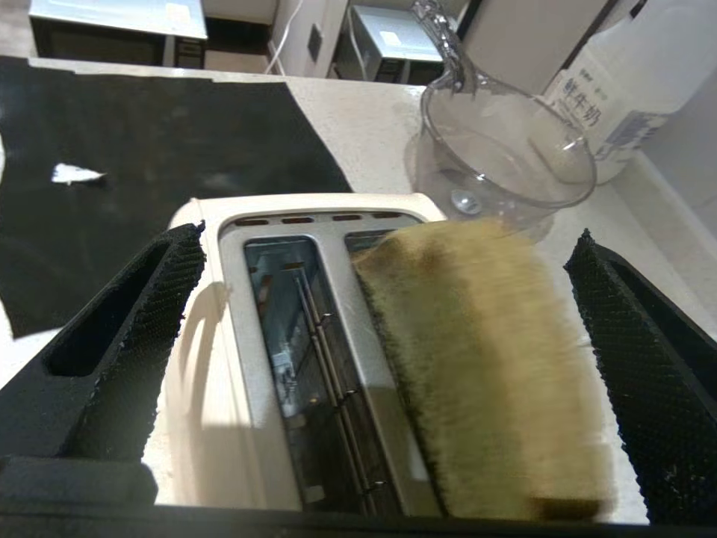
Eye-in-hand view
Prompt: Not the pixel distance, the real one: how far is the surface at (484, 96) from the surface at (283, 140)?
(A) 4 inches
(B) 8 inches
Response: (B) 8 inches

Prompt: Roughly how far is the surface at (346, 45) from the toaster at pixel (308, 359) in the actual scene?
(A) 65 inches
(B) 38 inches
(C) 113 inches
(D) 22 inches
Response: (A) 65 inches

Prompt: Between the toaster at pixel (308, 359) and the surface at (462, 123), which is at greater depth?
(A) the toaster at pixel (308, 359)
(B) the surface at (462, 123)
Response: (B) the surface at (462, 123)

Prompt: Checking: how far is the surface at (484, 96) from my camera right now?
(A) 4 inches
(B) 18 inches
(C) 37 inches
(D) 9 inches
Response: (B) 18 inches

